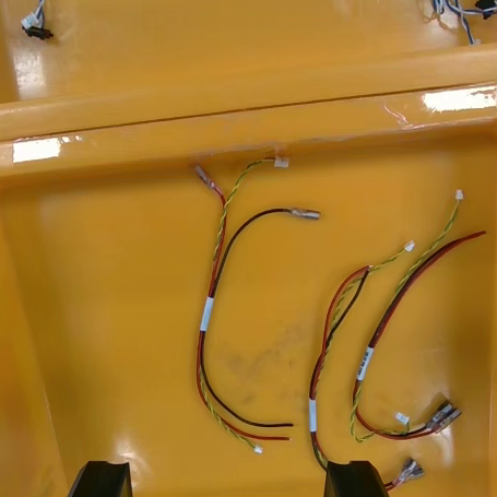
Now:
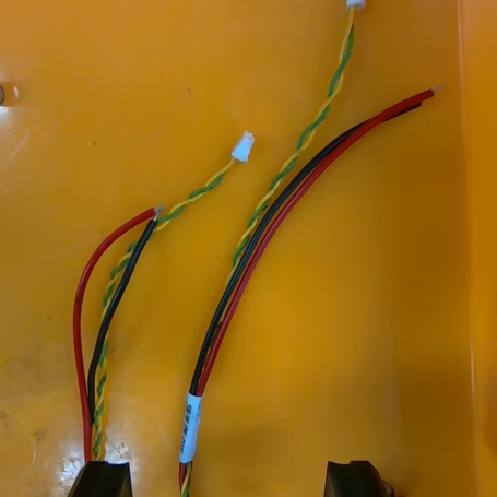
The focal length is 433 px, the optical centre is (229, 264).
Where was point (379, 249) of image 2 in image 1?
[457, 291]
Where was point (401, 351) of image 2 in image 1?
[461, 336]
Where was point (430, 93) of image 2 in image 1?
[484, 232]
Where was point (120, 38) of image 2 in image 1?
[368, 201]
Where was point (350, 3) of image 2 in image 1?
[457, 198]
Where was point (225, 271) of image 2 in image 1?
[391, 294]
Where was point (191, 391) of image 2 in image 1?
[369, 345]
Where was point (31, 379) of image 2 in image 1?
[296, 336]
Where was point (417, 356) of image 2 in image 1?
[468, 339]
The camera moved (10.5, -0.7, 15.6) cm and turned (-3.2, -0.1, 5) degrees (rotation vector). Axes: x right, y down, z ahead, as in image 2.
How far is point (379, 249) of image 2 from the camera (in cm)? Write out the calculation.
In image 1: (457, 291)
Lens distortion: small
With the camera's turn undone = (457, 291) rotated by (3.2, 0.1, -5) degrees = (458, 247)
Disparity in x = 458 − 379 = 79 px
Pixels from centre = 458 − 229 = 229 px
Depth = (focal length × move right − pixels from centre × move ahead) ÷ disparity = (433 × 10.5 − 229 × 15.6) ÷ 79 = (4546.5 − 3572.4) ÷ 79 = 974.1 ÷ 79 = 12.3 cm
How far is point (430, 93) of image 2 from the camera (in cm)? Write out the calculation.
In image 1: (484, 232)
Lens distortion: small
With the camera's turn undone = (484, 232) rotated by (3.2, 0.1, -5) degrees = (482, 185)
Disparity in y = 185 − 93 = 92 px
Pixels from centre = 185 − 264 = -79 px
Depth = (focal length × move down − pixels from centre × move ahead) ÷ disparity = (433 × (-0.7) − (-79) × 15.6) ÷ 92 = (-303.1 − (-1232.4)) ÷ 92 = 929.3 ÷ 92 = 10.1 cm
